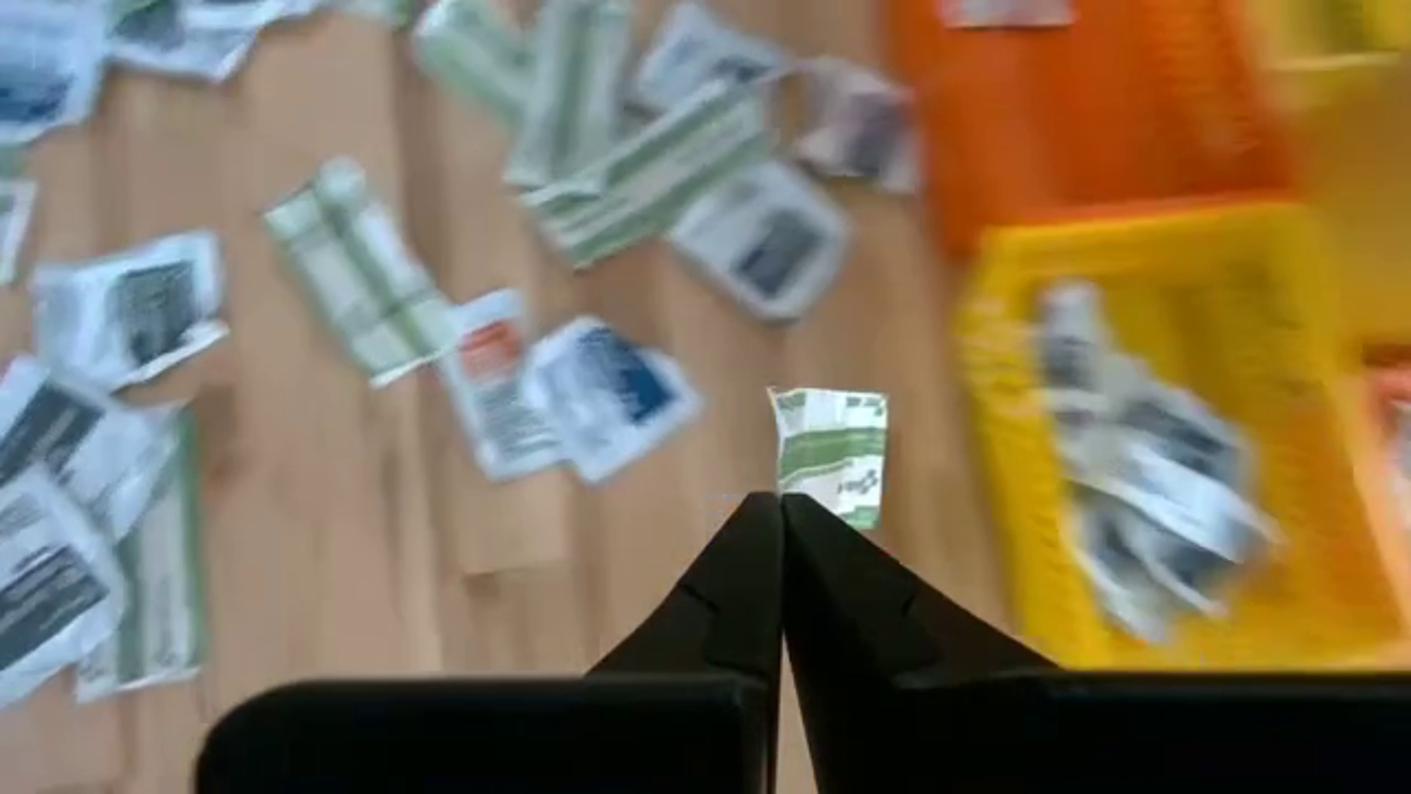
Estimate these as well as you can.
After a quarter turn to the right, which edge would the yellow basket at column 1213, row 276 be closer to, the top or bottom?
Bottom
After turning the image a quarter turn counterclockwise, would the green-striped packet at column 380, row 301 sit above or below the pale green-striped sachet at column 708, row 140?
Below
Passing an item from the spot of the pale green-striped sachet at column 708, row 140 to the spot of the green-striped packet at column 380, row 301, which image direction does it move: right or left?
Left
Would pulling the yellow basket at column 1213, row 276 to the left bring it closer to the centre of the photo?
Yes
